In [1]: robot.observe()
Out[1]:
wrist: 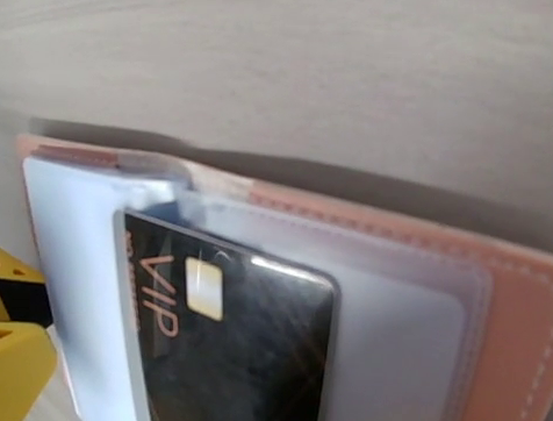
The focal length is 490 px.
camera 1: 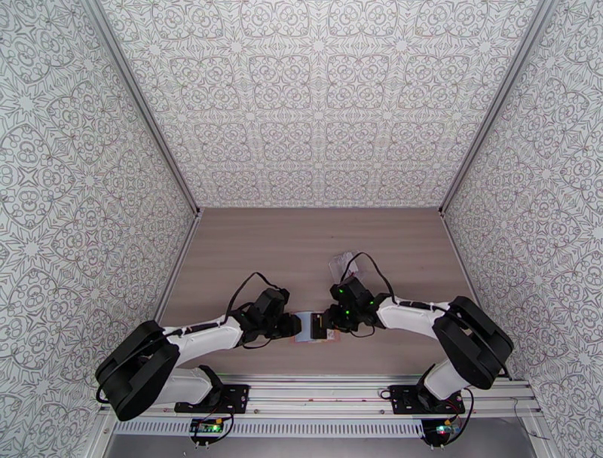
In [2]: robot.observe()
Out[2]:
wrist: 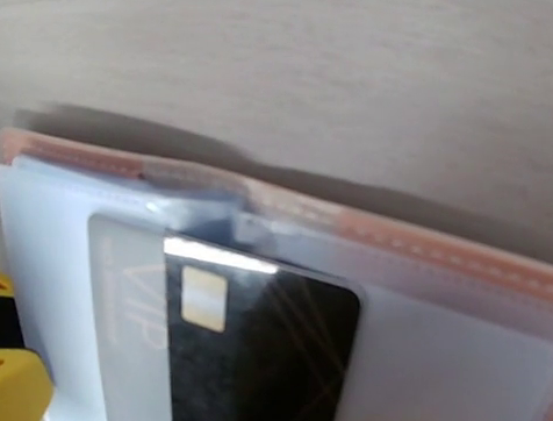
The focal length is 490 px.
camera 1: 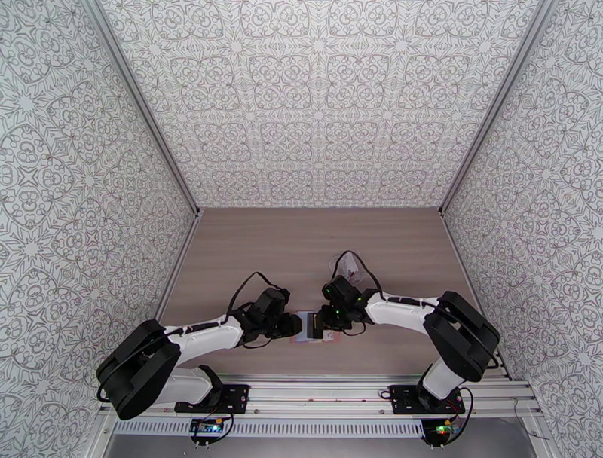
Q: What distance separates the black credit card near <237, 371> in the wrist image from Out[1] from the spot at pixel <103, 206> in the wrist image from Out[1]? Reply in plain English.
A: It's about 1.8 inches.
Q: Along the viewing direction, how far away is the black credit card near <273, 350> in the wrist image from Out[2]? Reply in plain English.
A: 3.2 inches or so.
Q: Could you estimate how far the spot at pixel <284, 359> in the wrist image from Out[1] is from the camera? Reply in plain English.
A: 3.3 inches from the camera.
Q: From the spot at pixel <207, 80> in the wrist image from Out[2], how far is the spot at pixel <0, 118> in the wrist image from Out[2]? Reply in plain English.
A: Estimated: 3.2 inches.
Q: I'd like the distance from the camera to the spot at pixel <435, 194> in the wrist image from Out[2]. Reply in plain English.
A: 2.8 inches or so.
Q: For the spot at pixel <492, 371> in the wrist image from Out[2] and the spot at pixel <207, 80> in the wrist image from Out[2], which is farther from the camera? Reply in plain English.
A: That would be the spot at pixel <207, 80> in the wrist image from Out[2].
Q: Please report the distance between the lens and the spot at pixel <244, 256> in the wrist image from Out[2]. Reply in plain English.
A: Looks like 3.1 inches.
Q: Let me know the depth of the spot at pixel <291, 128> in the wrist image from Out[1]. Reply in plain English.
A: The spot at pixel <291, 128> in the wrist image from Out[1] sits about 3.3 inches away.
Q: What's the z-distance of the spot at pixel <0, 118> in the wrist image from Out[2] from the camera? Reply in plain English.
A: Around 5.1 inches.
